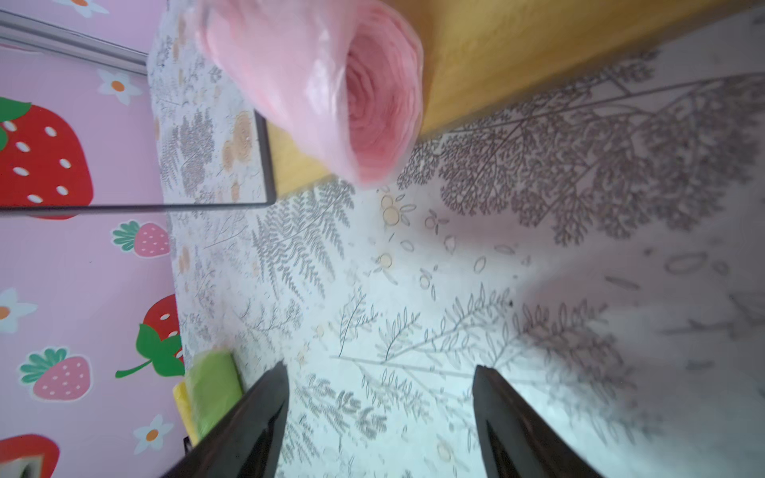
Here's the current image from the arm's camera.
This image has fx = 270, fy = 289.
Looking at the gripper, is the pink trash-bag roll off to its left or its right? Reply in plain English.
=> Should be left.
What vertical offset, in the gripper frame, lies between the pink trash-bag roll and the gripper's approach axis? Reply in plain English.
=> Moving 0.095 metres up aligns it.
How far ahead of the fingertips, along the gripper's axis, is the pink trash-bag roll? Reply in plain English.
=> Estimated 0.028 metres.
